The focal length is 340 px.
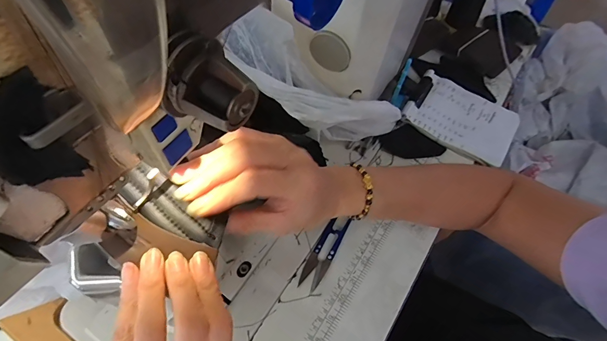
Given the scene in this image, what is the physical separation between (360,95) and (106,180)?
31.4 centimetres

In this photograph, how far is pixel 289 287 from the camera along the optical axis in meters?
0.378

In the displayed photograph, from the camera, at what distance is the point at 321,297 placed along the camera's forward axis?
0.371 metres

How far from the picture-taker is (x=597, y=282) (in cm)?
24.8

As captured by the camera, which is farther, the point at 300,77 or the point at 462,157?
the point at 462,157

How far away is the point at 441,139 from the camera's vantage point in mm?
466

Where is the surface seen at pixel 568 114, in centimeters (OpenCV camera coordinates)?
(63.4, -13.4, 82.4)

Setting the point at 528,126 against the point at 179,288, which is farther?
the point at 528,126

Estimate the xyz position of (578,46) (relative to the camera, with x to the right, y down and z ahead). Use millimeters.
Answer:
(559, -253, 700)

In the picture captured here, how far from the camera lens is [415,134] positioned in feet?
1.560

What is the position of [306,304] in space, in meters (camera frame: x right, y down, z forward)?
(0.003, 0.143, 0.368)

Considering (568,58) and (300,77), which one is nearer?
(300,77)

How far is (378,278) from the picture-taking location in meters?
0.379

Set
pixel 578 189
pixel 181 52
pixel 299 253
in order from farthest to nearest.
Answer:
pixel 578 189 > pixel 299 253 > pixel 181 52

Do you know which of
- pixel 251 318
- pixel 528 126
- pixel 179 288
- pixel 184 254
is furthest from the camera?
pixel 528 126

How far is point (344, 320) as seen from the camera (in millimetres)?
358

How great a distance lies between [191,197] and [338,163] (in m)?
0.265

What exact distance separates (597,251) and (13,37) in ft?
1.114

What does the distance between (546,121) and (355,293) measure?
2.409 ft

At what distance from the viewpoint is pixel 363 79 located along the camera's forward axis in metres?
0.389

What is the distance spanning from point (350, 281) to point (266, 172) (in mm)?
216

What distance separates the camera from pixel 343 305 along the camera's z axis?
366 mm

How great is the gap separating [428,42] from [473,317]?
41.7cm
